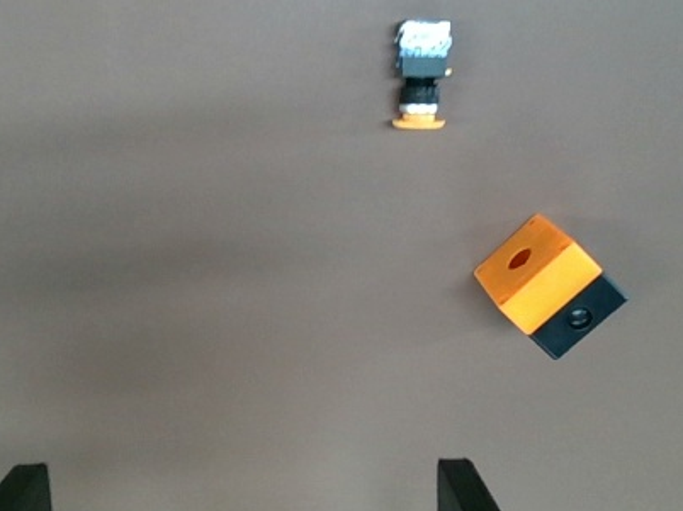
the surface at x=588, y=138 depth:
0.526 m
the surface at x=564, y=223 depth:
0.549 m
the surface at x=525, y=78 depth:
0.506 m
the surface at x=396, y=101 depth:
0.504 m
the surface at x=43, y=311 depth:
0.542 m
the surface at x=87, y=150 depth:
0.499 m
